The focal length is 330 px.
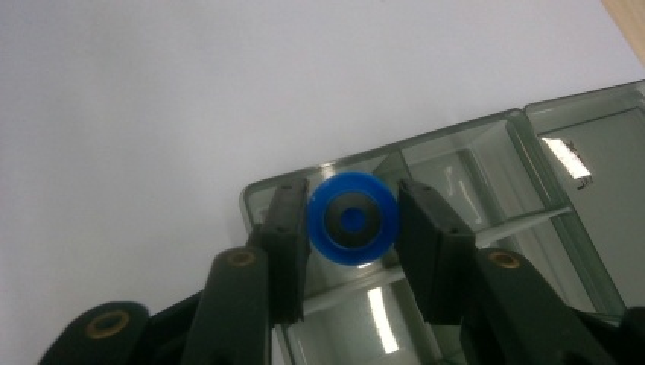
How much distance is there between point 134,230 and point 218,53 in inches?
4.02

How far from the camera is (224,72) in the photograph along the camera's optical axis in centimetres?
17.9

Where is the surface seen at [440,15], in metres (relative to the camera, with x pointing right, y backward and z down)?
(0.077, -0.213, -0.108)

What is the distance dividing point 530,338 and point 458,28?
0.214m

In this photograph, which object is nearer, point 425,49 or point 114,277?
point 114,277

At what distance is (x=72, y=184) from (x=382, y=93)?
0.164 m

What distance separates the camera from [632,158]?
0.197 metres

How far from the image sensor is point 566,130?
0.184m

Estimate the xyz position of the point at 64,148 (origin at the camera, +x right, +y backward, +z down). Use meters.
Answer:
(-0.122, -0.156, -0.016)

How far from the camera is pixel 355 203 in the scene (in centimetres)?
8.5

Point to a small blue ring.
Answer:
(352, 219)

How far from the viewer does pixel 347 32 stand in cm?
19.9

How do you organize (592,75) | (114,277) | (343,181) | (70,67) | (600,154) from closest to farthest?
(343,181), (114,277), (70,67), (600,154), (592,75)

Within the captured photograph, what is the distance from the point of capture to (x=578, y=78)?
0.216 m

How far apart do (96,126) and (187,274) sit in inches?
3.39

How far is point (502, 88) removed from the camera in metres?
0.205

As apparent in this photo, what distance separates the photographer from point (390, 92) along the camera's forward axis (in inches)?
7.55
